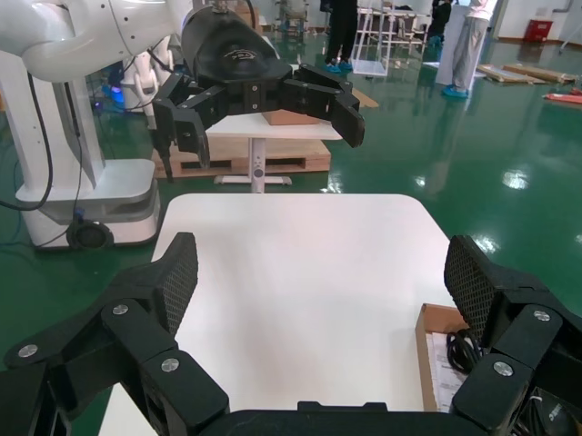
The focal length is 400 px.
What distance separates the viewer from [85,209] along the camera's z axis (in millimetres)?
1809

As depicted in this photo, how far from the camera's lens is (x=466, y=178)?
9.375ft

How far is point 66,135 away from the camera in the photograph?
5.107 feet

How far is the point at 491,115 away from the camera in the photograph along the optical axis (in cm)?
392.9

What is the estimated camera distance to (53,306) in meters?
1.696

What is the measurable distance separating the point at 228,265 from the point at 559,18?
8.295 meters

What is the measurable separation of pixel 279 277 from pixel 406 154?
275.7 cm

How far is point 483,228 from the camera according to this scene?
2344 mm

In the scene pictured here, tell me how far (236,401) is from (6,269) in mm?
1896

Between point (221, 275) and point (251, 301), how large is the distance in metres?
0.083

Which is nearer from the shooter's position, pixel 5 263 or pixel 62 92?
pixel 62 92

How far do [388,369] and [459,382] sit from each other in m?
0.094

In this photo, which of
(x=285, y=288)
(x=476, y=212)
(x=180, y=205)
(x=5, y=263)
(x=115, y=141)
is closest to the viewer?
(x=285, y=288)

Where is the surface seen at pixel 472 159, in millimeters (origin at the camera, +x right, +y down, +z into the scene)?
(1446, -467, 3122)

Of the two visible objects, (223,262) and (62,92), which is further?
(62,92)

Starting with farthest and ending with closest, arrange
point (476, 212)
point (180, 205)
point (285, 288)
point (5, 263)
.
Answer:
point (476, 212)
point (5, 263)
point (180, 205)
point (285, 288)

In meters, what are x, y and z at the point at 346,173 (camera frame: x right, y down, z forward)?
(0.409, -0.327, 2.940)

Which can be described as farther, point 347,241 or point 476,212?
point 476,212

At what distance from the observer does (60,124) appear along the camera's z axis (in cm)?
152.2

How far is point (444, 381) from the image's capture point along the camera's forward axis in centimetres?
51.7

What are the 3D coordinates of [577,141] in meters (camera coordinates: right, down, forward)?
(2.528, -0.678, 3.414)

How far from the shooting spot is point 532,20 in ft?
21.960

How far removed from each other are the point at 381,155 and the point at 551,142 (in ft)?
5.138
